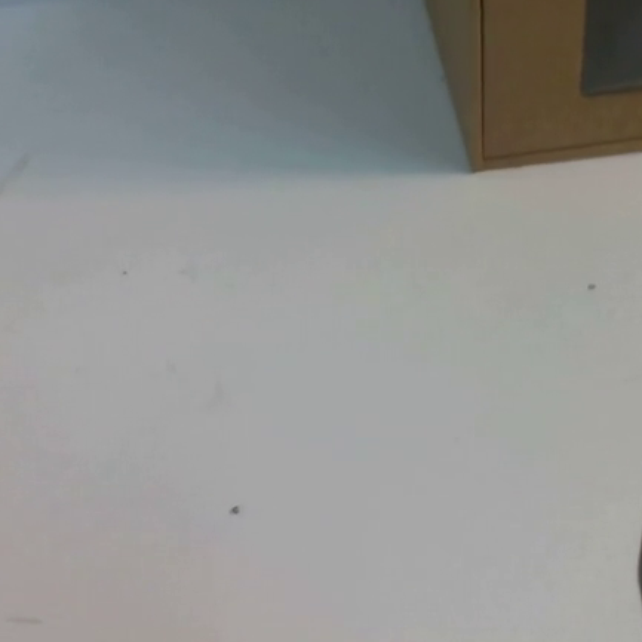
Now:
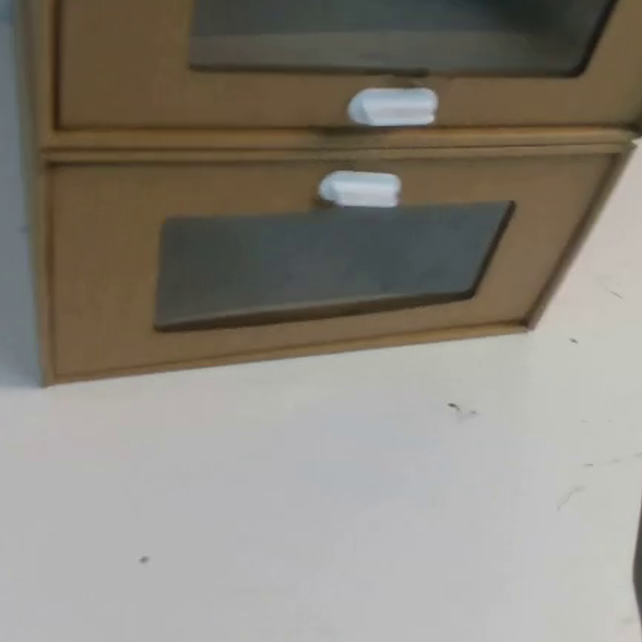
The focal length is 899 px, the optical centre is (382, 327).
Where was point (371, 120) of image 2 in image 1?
out of view
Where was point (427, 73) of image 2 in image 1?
out of view
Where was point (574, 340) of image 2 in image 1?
out of view
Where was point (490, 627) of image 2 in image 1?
out of view
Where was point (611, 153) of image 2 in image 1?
out of view
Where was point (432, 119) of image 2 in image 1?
out of view
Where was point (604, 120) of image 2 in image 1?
out of view
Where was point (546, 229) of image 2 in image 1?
out of view
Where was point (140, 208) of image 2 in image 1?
out of view
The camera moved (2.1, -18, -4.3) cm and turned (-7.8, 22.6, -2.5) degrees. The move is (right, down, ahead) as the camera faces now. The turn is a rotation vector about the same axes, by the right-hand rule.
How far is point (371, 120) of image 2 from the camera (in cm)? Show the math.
Match in image 1: out of view, so can't triangulate
Depth ≈ 32.8 cm
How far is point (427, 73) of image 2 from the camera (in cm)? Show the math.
Match in image 1: out of view, so can't triangulate
Depth ≈ 33.1 cm
